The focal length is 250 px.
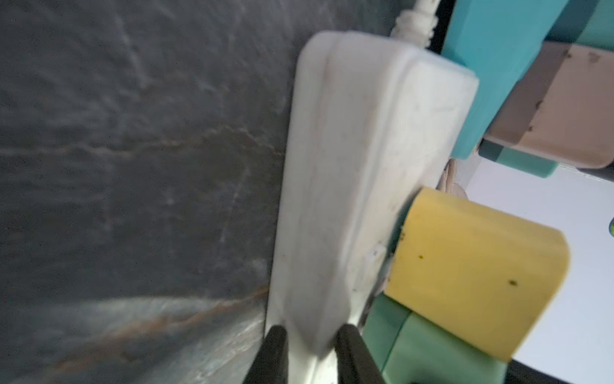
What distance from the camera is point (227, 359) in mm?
98

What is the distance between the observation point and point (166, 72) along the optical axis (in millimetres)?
45

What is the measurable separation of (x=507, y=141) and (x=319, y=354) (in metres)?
0.12

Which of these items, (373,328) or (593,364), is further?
(593,364)

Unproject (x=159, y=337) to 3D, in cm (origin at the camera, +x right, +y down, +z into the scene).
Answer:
(-4.0, 3.7, 6.8)

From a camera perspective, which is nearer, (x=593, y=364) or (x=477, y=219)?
(x=477, y=219)

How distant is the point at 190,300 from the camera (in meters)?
0.07

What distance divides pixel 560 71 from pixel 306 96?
0.12 meters

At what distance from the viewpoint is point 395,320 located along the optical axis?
3.56 inches

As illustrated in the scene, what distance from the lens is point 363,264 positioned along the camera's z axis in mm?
75

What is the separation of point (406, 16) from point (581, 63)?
0.292 ft

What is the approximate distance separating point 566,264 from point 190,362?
11.3cm

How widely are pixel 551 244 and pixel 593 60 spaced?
85 mm

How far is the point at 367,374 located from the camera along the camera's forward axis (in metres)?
0.07

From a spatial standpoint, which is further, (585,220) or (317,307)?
(585,220)

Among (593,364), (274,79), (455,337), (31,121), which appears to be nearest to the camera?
(31,121)

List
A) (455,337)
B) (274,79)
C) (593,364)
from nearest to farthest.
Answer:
(274,79) → (455,337) → (593,364)

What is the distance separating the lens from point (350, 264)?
68mm

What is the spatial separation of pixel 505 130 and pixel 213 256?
13.5 cm

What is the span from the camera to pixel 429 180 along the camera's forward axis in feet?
0.31

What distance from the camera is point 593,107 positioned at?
102 mm

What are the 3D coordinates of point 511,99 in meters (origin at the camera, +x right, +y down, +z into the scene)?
(0.092, -0.039, 0.112)

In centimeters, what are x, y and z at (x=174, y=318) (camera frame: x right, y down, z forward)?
(-3.7, 3.3, 6.9)
